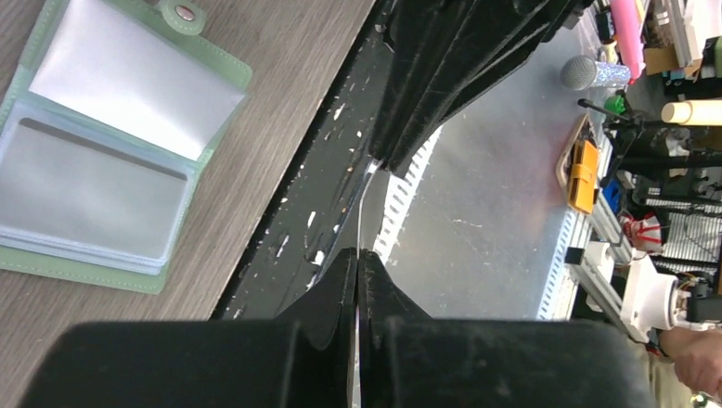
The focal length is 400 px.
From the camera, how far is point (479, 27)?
120 millimetres

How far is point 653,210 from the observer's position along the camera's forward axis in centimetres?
318.5

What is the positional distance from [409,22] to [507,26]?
1.18 inches

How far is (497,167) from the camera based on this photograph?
1.680 ft

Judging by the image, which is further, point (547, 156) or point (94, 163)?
point (547, 156)

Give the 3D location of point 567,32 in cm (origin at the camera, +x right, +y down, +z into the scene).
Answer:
(33.0, -27.4, 63.4)

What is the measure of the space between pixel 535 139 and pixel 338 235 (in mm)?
374

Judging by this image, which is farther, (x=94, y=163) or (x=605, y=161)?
(x=605, y=161)

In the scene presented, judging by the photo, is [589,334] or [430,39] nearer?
[589,334]

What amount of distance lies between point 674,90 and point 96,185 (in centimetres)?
575.7

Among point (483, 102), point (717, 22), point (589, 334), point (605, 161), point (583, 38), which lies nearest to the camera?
point (589, 334)

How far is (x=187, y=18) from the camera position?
0.677 ft

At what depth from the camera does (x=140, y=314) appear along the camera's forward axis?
24.7 centimetres

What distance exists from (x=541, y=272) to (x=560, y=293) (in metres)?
0.08

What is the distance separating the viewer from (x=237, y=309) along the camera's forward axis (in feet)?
0.95

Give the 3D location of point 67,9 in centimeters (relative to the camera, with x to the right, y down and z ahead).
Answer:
(-13.9, -9.2, 18.7)

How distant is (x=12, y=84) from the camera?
0.654ft

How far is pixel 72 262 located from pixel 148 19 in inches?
5.35

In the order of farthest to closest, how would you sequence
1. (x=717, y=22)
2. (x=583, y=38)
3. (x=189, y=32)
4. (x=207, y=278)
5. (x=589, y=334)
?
(x=717, y=22) > (x=583, y=38) > (x=207, y=278) > (x=189, y=32) > (x=589, y=334)

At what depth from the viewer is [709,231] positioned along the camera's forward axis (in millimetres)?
2819

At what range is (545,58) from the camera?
23.11 inches

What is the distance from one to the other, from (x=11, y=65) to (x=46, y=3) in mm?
37

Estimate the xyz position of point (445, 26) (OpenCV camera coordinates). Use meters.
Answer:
(0.026, -0.055, 0.124)
